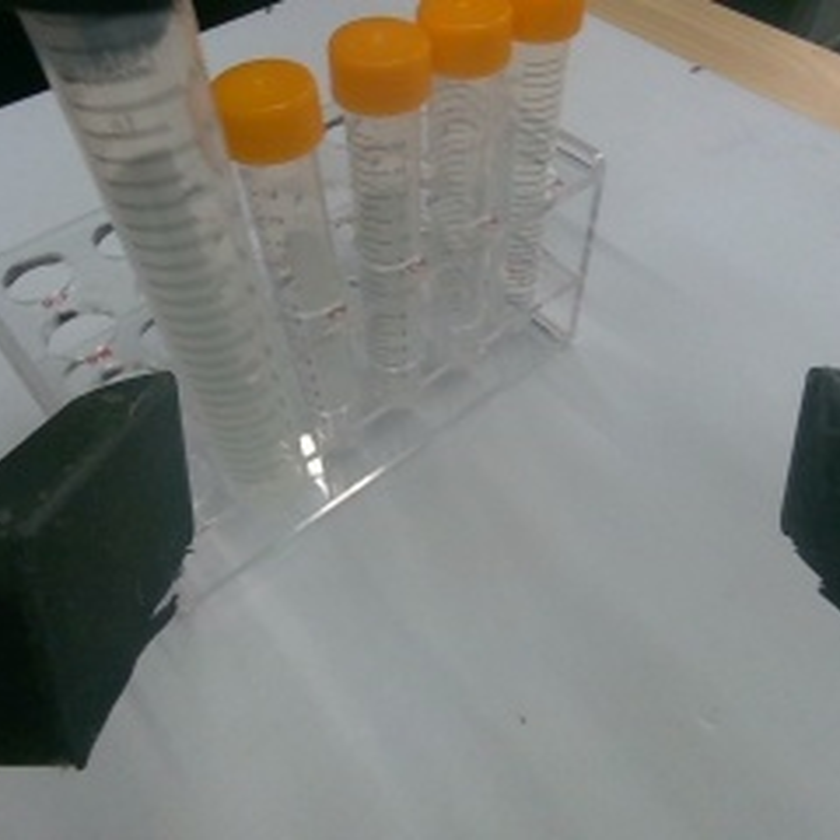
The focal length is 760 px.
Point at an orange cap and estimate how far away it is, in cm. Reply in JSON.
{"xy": [379, 43], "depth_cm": 15.0}
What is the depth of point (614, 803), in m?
0.176
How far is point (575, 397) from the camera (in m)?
0.249
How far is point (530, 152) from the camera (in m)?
0.198
